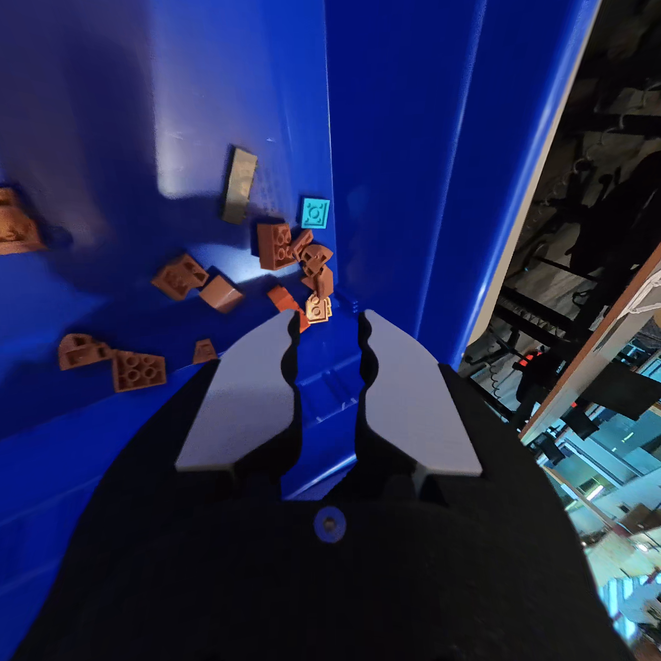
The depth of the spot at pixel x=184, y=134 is 116 mm.
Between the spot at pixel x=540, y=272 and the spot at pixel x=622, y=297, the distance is 1329 mm.
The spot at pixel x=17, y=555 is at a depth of 117 mm.
